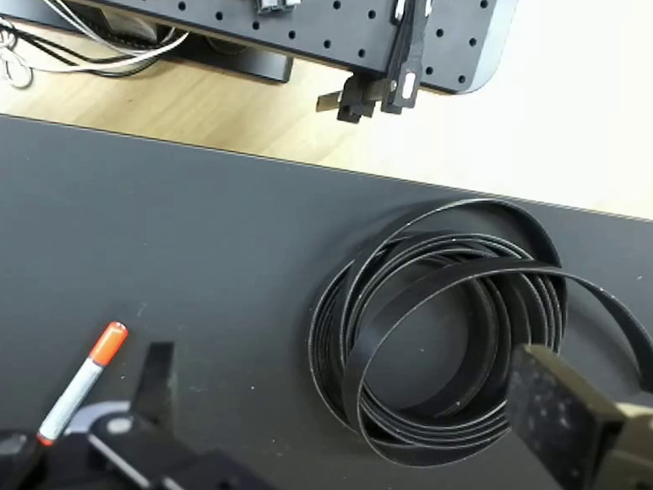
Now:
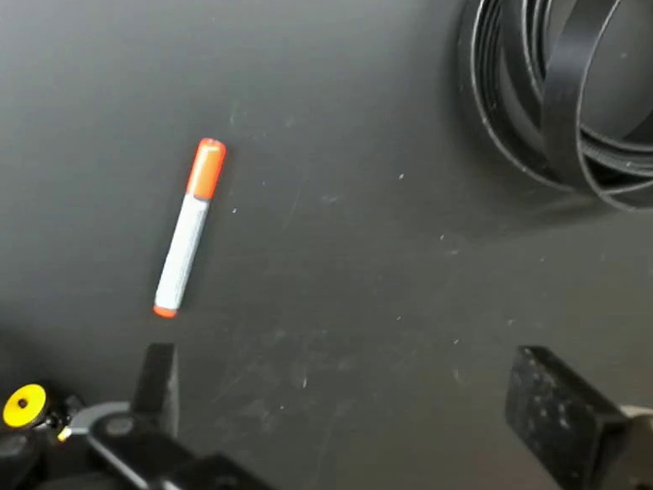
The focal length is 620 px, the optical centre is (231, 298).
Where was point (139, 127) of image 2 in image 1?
[69, 300]
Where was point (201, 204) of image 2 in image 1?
[97, 367]
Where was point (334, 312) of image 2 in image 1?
hidden
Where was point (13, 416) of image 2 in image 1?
out of view
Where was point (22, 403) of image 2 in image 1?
out of view
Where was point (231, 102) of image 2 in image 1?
[141, 302]
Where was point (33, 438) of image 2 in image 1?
on the gripper
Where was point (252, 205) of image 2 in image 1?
[136, 377]
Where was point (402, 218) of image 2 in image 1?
[246, 418]
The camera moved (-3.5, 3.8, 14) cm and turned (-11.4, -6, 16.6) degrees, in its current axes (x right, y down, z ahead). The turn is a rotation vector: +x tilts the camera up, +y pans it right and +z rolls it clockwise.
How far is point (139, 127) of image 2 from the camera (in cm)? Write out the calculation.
Match in image 1: (69, 300)
Lens distortion: small
Without the rotation = (69, 300) rotated by (11.4, 6, -16.6) degrees = (124, 215)
Parallax in y = 215 - 127 = 88 px
Pixels from centre = 215 - 298 = -83 px
Depth = (focal length · move down - pixels from centre · move ahead) / parallax = (620 · 3.8 - (-83) · 14) / 88 = (2356 - (-1162)) / 88 = 3518 / 88 = 40.0 cm
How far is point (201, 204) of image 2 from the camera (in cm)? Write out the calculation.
Match in image 1: (97, 367)
Lens distortion: small
Without the rotation = (97, 367) rotated by (11.4, 6, -16.6) degrees = (171, 270)
Parallax in y = 270 - 204 = 66 px
Pixels from centre = 270 - 298 = -28 px
Depth = (focal length · move down - pixels from centre · move ahead) / parallax = (620 · 3.8 - (-28) · 14) / 66 = (2356 - (-392)) / 66 = 2748 / 66 = 41.6 cm
